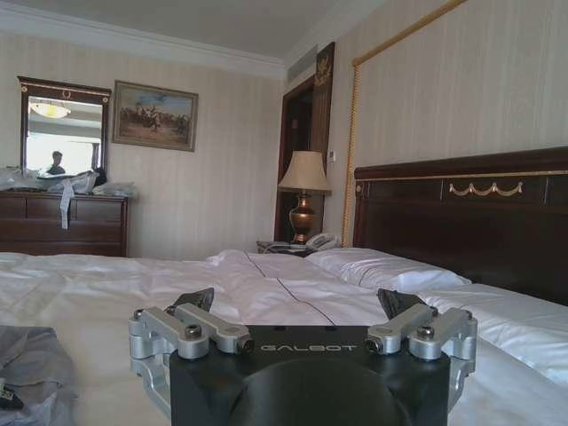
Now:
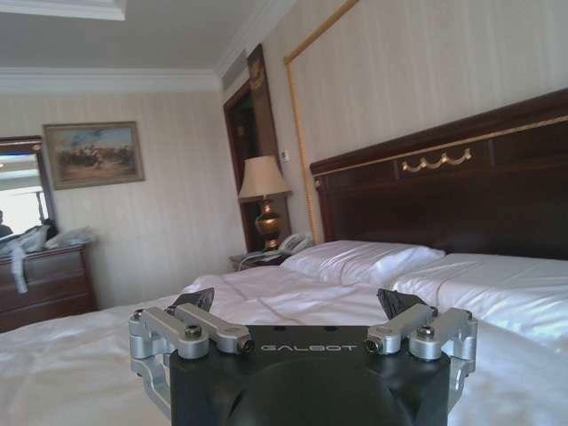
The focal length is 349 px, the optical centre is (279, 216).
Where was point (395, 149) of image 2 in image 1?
[445, 169]
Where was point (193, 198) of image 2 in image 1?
[234, 178]
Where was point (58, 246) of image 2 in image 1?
[103, 193]
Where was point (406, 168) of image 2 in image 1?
[451, 190]
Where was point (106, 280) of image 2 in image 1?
[138, 237]
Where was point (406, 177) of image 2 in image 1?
[450, 199]
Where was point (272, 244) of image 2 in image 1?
[301, 238]
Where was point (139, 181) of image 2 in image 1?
[189, 151]
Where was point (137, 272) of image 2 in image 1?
[167, 235]
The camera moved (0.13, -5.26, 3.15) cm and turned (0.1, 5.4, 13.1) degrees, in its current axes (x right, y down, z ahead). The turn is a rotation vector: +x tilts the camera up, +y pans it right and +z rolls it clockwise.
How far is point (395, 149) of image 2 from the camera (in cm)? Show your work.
Match in image 1: (445, 169)
Lens distortion: small
With the camera's turn undone = (445, 169) rotated by (-0.1, -5.4, -13.1) degrees = (392, 140)
Parallax in y = 140 - 149 = -9 px, too small to triangulate
Depth by eye: about 168.9 cm
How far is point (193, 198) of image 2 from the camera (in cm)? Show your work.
Match in image 1: (234, 178)
Lens distortion: small
With the camera's turn undone = (234, 178) rotated by (-0.1, -5.4, -13.1) degrees = (193, 193)
Parallax in y = 193 - 198 = -5 px, too small to triangulate
Depth by eye: about 382.2 cm
